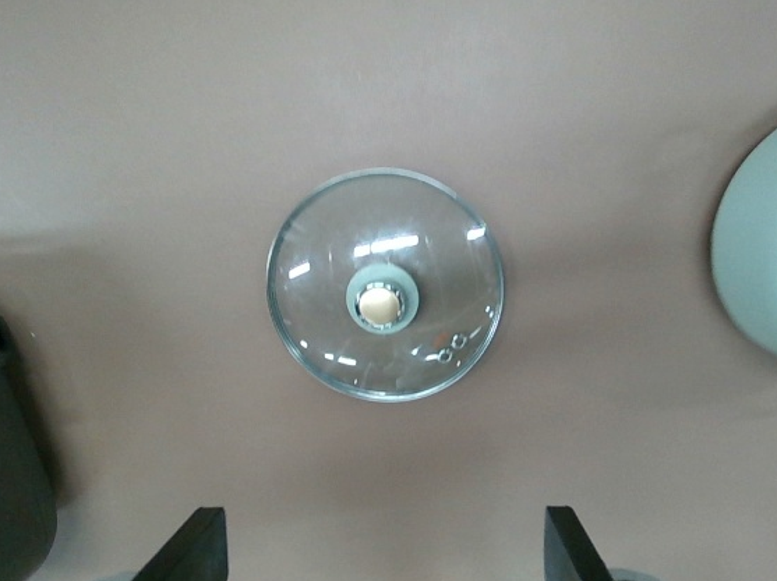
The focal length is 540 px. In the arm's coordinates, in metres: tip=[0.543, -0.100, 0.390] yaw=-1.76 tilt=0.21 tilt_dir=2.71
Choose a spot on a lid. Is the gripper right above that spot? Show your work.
Lid: at (321, 283)
Going straight down, the gripper lands at: (430, 263)
Error right in the image ≈ -0.111 m
Error up in the image ≈ -0.019 m
Image right, in the arm's axes = (cos(yaw), sin(yaw)) = (cos(-1.76), sin(-1.76)) = (-0.188, -0.982)
Image up, in the arm's axes = (-sin(yaw), cos(yaw)) = (0.982, -0.188)
Move = error right * image right + error up * image up = -0.111 * (-0.188, -0.982) + (-0.019) * (0.982, -0.188) = (0.002, 0.113) m
Target = tip + move = (0.543, -0.100) + (0.002, 0.113) = (0.545, 0.013) m
Length of the move = sqrt(0.002^2 + 0.113^2) = 0.113 m
Lined up (within 0.02 m)? 0.113 >= 0.02, so no
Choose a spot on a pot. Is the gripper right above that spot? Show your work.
Pot: at (766, 268)
Going straight down, the gripper lands at: (430, 263)
Error right in the image ≈ 0.270 m
Error up in the image ≈ 0.015 m
Image right, in the arm's axes = (cos(yaw), sin(yaw)) = (cos(-1.76), sin(-1.76)) = (-0.188, -0.982)
Image up, in the arm's axes = (-sin(yaw), cos(yaw)) = (0.982, -0.188)
Move = error right * image right + error up * image up = 0.270 * (-0.188, -0.982) + 0.015 * (0.982, -0.188) = (-0.036, -0.268) m
Target = tip + move = (0.543, -0.100) + (-0.036, -0.268) = (0.507, -0.368) m
Length of the move = sqrt((-0.036)^2 + (-0.268)^2) = 0.270 m
Lined up (within 0.02 m)? 0.270 >= 0.02, so no
